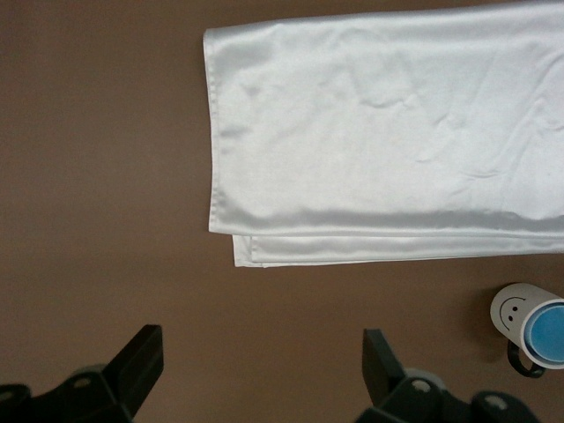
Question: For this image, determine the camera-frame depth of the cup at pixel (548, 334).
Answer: 43.9 centimeters.

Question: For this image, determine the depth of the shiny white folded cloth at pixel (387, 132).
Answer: 50.4 centimeters.

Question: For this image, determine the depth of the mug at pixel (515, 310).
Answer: 47.0 centimeters.

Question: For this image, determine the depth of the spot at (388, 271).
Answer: 52.8 centimeters.

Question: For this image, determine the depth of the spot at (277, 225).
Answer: 52.2 centimeters.

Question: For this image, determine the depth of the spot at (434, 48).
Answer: 48.6 centimeters.

